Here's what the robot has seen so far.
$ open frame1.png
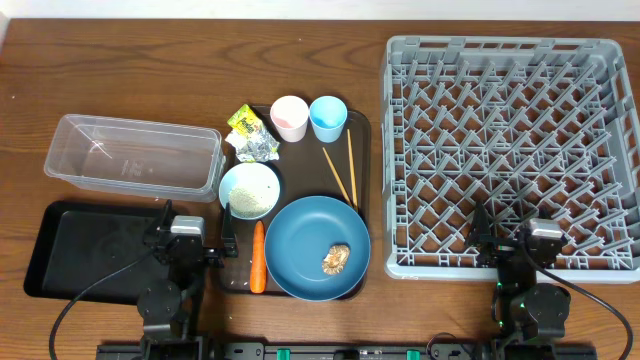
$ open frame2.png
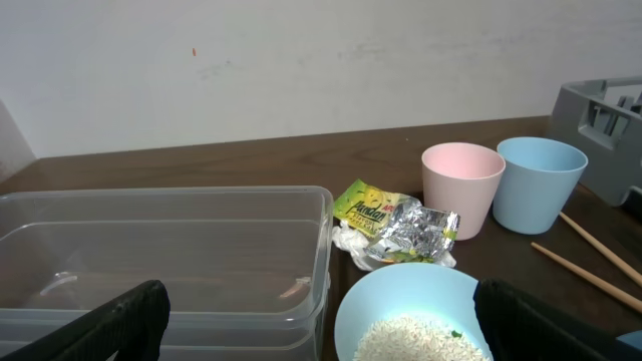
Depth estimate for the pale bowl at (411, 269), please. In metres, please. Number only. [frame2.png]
0.251
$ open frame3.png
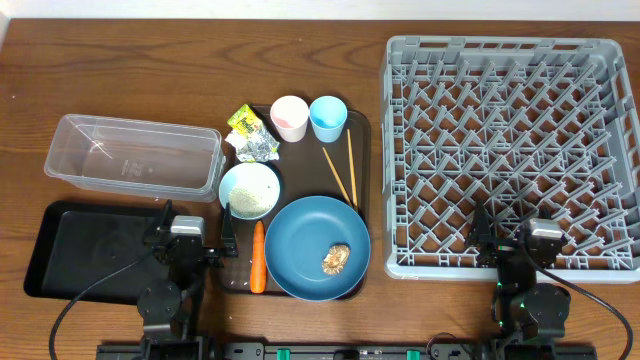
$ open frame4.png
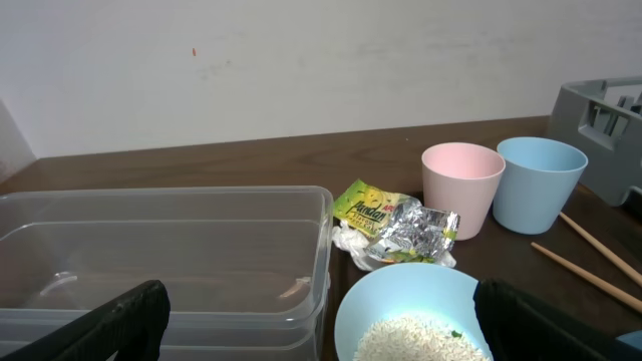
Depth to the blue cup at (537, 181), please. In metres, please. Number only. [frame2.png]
0.292
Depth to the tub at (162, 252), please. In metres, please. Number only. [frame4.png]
0.321
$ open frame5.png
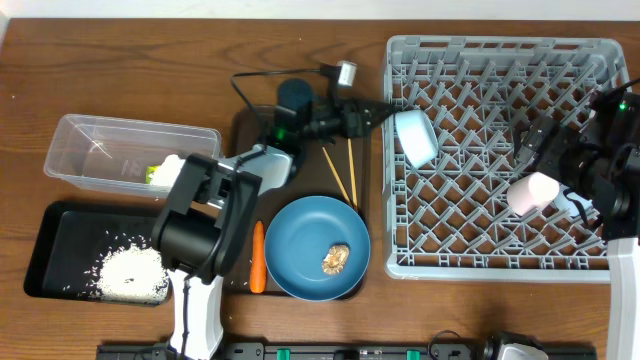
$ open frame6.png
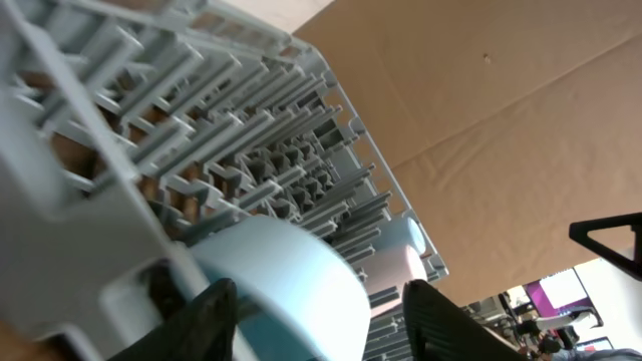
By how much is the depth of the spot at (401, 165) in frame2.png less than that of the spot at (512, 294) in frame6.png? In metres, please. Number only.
1.820
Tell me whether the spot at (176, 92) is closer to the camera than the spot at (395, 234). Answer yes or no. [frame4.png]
No
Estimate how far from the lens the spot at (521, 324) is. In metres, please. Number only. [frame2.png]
0.076
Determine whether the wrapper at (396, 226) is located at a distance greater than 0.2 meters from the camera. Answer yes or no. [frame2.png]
Yes
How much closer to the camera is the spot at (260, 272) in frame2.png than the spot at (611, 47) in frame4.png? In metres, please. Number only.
0.231
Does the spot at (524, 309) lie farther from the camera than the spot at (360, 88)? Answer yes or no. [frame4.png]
No
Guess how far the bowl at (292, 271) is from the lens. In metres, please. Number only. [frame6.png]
0.162
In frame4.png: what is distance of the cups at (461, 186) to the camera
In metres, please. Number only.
0.289
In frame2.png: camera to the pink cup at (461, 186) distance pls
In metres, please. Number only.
0.290
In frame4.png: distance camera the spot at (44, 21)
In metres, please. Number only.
0.512
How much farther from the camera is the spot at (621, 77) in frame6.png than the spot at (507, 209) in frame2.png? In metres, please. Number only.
0.299
